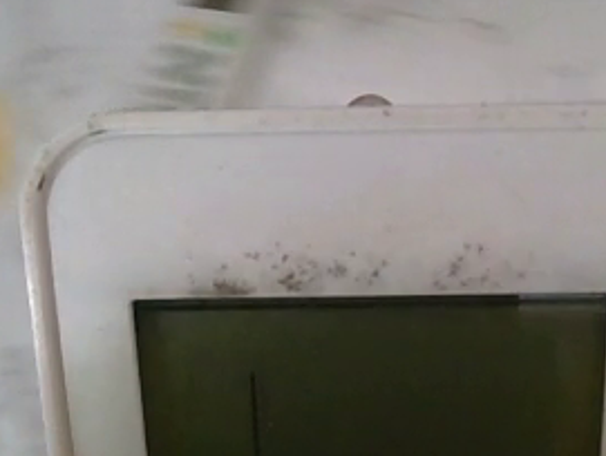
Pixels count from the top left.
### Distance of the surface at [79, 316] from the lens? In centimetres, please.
about 7.0 cm

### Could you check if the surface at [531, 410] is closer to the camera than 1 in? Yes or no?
no

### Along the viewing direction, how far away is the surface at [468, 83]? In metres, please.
about 0.322 m

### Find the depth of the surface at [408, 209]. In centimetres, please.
about 6.6 cm

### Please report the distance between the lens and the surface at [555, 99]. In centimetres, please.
about 29.8 cm

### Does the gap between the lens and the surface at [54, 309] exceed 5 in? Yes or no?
no

